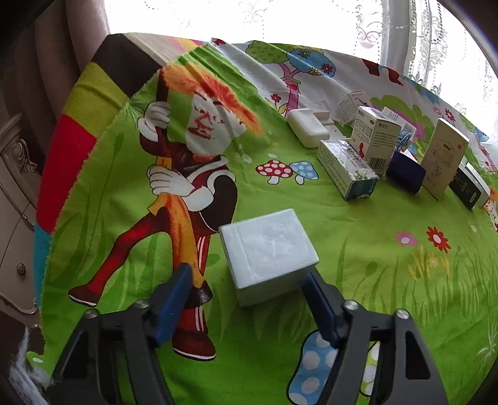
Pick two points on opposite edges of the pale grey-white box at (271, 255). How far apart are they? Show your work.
Physical span: about 3.9 cm
Endpoints: (229, 268), (312, 244)
Apparent span = sqrt((312 - 229)^2 + (268 - 244)^2) = 86 px
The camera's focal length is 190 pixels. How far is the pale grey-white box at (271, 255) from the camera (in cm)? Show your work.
Distance from the camera = focal length * physical span / apparent span = 190 * 3.9 / 86 = 8.6 cm
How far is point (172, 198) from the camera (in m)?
0.134
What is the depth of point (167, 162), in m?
0.142
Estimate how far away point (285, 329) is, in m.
0.099
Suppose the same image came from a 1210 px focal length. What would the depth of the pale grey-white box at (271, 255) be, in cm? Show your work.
Distance from the camera = focal length * physical span / apparent span = 1210 * 3.9 / 86 = 54.9 cm
